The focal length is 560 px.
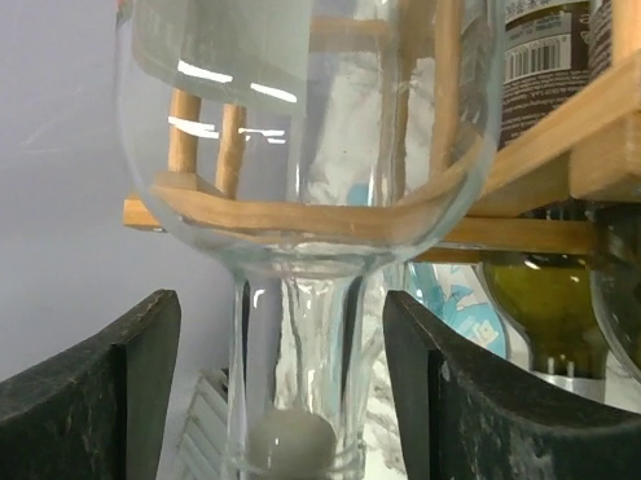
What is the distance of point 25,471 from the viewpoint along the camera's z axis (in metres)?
0.066

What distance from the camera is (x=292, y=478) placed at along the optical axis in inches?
4.82

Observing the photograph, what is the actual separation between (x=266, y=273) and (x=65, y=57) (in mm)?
332

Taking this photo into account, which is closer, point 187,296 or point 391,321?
point 391,321

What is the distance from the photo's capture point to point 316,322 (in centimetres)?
12.1

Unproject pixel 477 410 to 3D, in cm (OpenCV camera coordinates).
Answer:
(2.0, 2.2, 7.4)

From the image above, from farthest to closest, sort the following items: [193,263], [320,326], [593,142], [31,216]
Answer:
[193,263], [31,216], [320,326], [593,142]

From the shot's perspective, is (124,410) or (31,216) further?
(31,216)

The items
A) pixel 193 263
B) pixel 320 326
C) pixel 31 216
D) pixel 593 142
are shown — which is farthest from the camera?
pixel 193 263

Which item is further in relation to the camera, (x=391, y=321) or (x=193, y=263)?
(x=193, y=263)

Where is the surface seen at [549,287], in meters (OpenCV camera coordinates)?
(0.091, 0.019, 0.225)

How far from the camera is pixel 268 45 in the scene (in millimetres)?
102

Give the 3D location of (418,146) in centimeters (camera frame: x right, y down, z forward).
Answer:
(1.9, -1.8, 10.9)

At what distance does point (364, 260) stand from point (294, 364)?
0.028m

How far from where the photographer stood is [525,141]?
114 millimetres

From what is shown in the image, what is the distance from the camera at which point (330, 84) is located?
104mm

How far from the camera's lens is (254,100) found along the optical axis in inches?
4.09

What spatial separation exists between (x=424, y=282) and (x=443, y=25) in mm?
289

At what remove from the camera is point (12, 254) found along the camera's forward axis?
1.314 feet

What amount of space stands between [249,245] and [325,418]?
4.4cm

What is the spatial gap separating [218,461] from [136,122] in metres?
0.490

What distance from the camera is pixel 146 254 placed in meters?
0.470

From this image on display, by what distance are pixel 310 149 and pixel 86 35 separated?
337mm
